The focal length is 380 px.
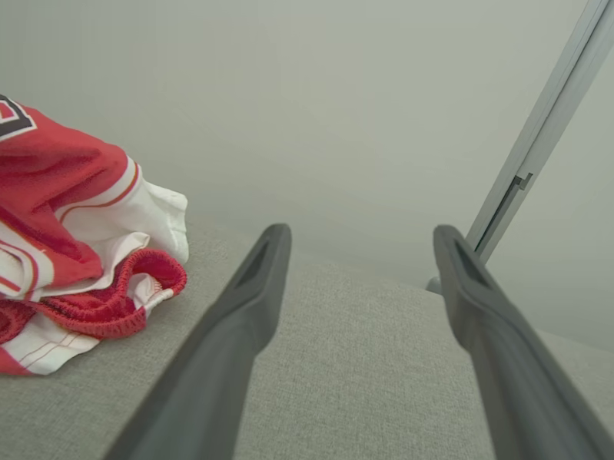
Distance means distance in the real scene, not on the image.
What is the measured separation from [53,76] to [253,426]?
760 mm

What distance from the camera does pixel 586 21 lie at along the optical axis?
20.00 inches

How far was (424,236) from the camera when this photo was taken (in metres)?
0.714

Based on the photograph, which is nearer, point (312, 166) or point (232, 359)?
point (232, 359)

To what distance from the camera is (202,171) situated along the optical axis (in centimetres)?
75.5

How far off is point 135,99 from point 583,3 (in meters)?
0.777

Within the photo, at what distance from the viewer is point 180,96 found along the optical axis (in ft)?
2.298

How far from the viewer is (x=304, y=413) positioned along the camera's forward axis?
26.5 centimetres

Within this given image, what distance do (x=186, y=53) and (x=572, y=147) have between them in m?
0.695

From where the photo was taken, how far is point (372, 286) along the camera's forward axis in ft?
1.426

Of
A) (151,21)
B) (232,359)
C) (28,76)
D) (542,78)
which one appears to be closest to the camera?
(232,359)

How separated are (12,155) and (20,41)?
0.648m

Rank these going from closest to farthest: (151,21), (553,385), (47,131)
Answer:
(553,385) < (47,131) < (151,21)

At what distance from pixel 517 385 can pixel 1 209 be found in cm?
29.9

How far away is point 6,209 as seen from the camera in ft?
0.841

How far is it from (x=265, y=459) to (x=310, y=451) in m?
0.029

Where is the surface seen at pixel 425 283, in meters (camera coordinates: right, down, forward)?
(0.245, 0.114, 0.759)

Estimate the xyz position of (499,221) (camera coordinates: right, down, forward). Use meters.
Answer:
(0.370, -0.014, 0.678)

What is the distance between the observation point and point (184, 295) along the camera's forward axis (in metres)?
0.341

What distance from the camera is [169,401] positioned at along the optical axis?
2.61 inches

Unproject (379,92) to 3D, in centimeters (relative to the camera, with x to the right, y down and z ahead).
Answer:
(12.3, -23.6, 62.3)

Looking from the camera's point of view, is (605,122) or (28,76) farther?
(28,76)

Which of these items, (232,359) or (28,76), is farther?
(28,76)
